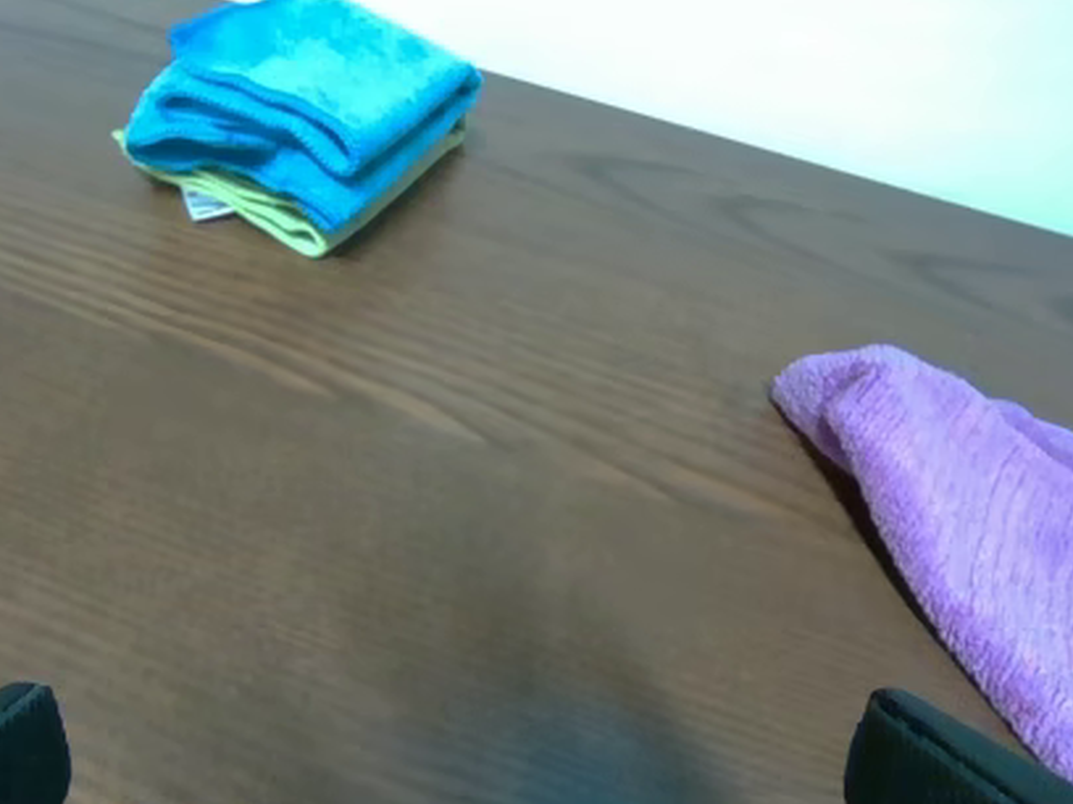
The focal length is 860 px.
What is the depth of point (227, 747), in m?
0.226
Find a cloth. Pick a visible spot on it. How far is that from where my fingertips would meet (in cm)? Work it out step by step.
Where the fingertips would meet: at (442, 732), depth ≈ 9.5 cm
Cloth: at (306, 98), depth ≈ 35.1 cm
Forward = object depth - fingertip depth = 35.1 - 9.5 = 25.6 cm
Right of the fingertips ≈ -5.9 cm
Down from the fingertips ≈ -17.1 cm
Distance = √(forward² + right² + down²) = √(25.6² + (-5.9)² + (-17.1)²) = 31.3 cm
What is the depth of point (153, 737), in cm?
22.4
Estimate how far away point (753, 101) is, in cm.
56.4
